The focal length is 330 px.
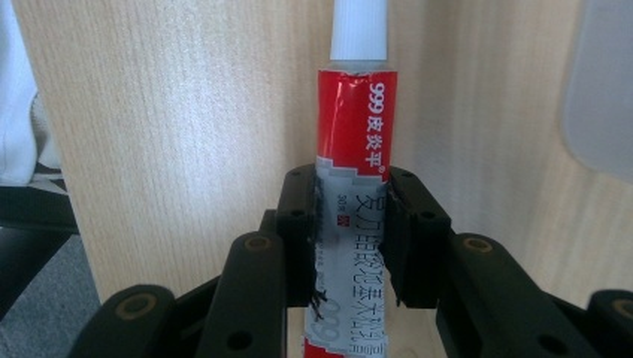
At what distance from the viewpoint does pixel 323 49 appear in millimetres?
104

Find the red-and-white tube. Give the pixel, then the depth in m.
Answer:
(357,127), 0.082 m

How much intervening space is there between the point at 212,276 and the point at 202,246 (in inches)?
0.55

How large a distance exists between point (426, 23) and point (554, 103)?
0.055m

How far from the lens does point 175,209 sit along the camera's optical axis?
11.9 cm

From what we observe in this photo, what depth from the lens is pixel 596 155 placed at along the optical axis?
12.0 cm

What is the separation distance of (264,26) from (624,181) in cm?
14.5

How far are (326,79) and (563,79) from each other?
3.47 inches

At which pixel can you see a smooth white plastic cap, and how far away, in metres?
(360, 29), 0.078 metres

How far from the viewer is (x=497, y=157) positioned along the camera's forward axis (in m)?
0.119

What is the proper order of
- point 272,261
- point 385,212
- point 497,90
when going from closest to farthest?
point 272,261 < point 385,212 < point 497,90

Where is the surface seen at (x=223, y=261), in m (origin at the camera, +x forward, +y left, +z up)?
(0.127, 0.036, -0.033)

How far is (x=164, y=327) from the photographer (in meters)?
0.055

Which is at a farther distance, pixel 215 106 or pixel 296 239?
pixel 215 106

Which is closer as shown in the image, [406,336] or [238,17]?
[238,17]

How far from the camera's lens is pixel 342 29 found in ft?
0.261

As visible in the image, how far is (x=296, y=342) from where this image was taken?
0.135 meters

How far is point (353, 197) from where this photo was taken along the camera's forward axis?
8.7cm

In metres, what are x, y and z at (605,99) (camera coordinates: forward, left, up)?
(0.113, -0.102, 0.028)
